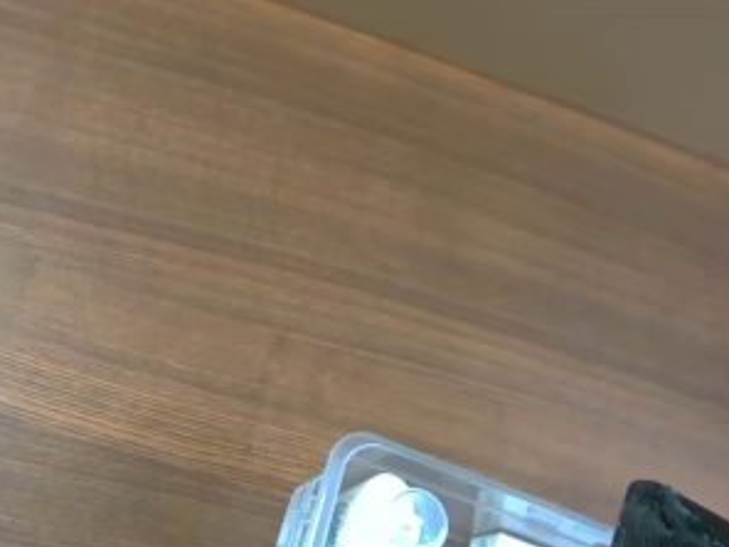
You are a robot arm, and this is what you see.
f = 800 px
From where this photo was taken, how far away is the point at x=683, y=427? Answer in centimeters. 63 centimeters
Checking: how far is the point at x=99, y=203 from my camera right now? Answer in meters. 0.52 meters
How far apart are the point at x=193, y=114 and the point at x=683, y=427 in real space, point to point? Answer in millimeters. 427 millimeters
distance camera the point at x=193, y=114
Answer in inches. 23 inches
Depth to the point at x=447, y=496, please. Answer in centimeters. 51 centimeters
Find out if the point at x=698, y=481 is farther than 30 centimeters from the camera yes
